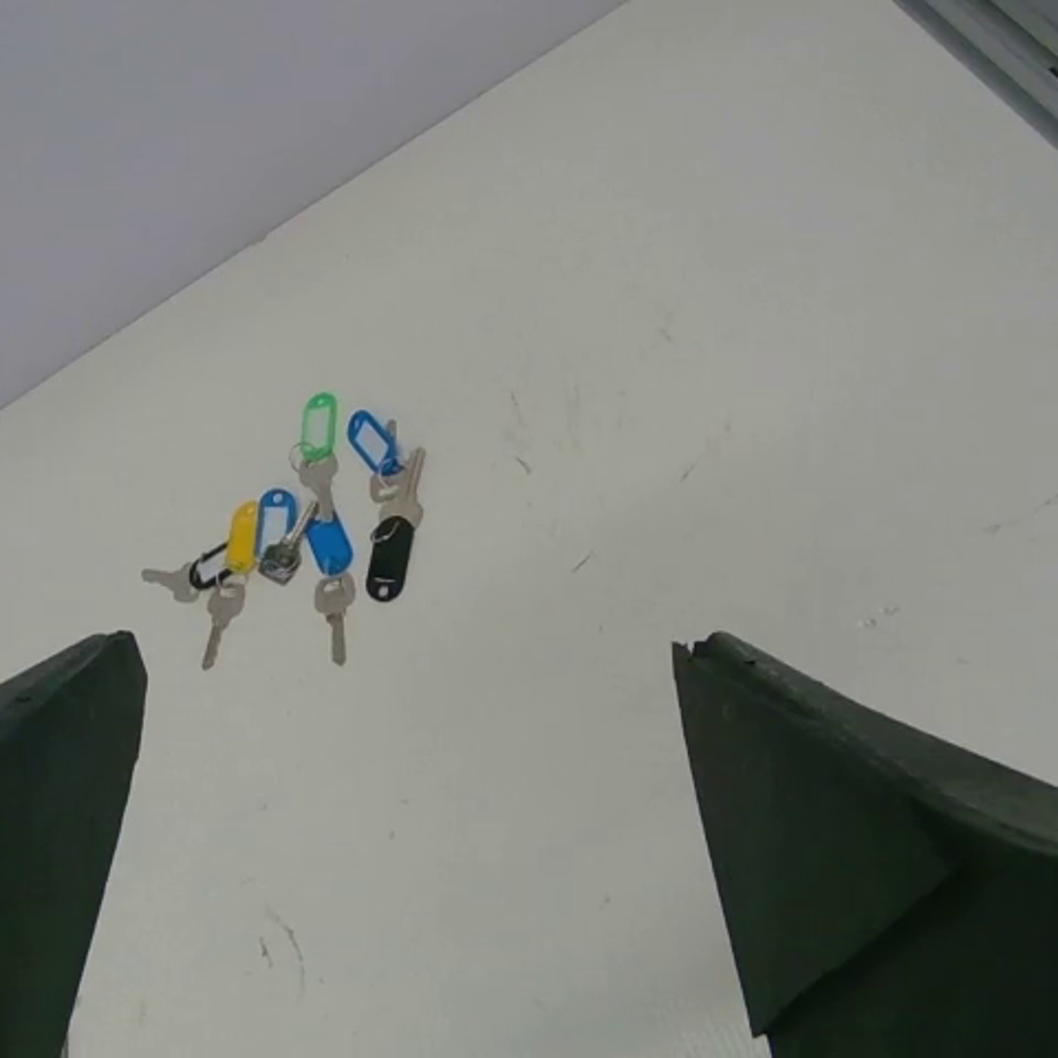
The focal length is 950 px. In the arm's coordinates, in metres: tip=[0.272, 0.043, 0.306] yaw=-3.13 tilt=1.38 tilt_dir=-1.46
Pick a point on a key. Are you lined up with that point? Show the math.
Key: pixel (333, 596)
Where the gripper would land if lowered vertically: (748, 877)
Error right in the picture ≈ -0.195 m
Error up in the picture ≈ 0.160 m
Picture right, in the arm's axes = (cos(yaw), sin(yaw)) = (cos(-3.13), sin(-3.13)) = (-1.000, -0.012)
Picture up, in the arm's axes = (-sin(yaw), cos(yaw)) = (0.012, -1.000)
Move = error right × picture right + error up × picture up = -0.195 × (-1.000, -0.012) + 0.160 × (0.012, -1.000) = (0.197, -0.158) m
Goal = tip + move = (0.272, 0.043) + (0.197, -0.158) = (0.469, -0.115) m
Length of the move = √(0.197² + (-0.158)²) = 0.253 m
Lined up (within 0.02 m)? 0.253 ≥ 0.02, so no
